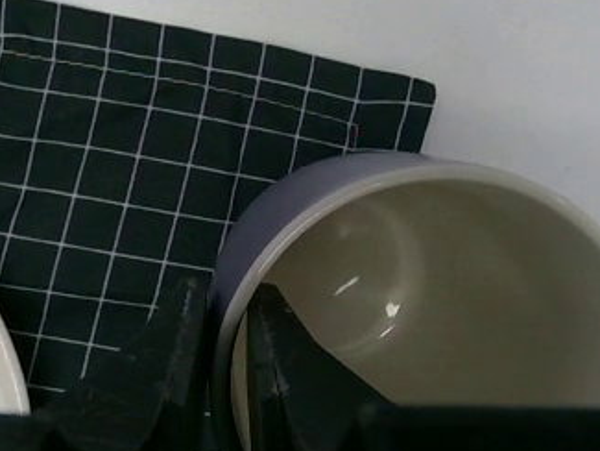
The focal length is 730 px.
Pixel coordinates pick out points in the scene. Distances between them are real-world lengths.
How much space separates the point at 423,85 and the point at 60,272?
0.14 m

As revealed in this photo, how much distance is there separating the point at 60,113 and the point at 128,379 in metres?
0.16

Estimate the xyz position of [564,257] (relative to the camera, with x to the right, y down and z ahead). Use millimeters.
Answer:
(59, 7, 170)

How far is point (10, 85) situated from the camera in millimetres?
225

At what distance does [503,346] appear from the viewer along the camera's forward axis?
0.603 feet

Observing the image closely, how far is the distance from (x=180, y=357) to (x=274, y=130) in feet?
0.51

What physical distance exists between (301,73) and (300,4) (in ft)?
0.08

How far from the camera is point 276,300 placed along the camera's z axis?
0.13 m

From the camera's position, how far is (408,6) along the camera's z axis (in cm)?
25.3

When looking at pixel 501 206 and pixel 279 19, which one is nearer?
pixel 501 206

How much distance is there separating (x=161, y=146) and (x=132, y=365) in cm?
15.1

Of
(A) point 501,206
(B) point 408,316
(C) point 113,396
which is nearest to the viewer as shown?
(C) point 113,396

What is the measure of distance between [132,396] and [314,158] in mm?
173

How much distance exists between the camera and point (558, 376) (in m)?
0.17

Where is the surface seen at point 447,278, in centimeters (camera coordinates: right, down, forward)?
(3.9, 1.4, 19.8)

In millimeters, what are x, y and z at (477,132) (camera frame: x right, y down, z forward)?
(62, -33, 262)

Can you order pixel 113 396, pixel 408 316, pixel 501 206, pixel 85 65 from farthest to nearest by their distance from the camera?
pixel 85 65 → pixel 408 316 → pixel 501 206 → pixel 113 396

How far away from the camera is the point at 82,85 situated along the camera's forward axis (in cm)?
23.0

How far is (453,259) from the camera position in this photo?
0.638 feet

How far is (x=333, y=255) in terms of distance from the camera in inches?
8.17

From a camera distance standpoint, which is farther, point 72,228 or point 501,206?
point 72,228

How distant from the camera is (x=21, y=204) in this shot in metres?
0.23

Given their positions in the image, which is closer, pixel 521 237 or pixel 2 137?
pixel 521 237
